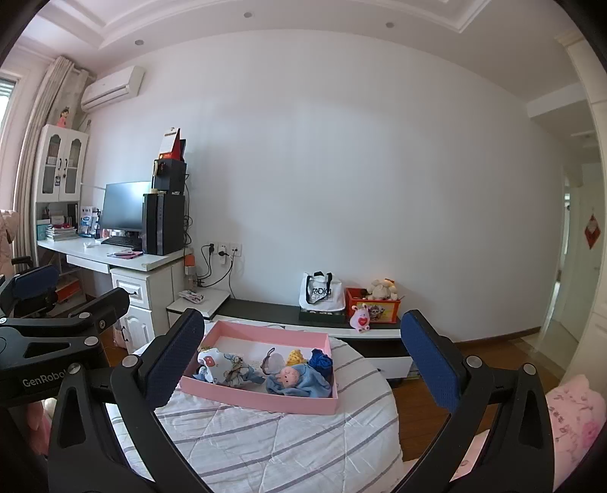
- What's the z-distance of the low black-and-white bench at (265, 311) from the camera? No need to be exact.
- 1.5 m
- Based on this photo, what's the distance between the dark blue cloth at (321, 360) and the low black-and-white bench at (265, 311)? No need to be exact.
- 1.2 m
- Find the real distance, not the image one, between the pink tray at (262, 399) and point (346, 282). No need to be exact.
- 1.4 m
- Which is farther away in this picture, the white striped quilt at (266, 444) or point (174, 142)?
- point (174, 142)
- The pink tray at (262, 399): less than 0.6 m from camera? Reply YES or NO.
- YES
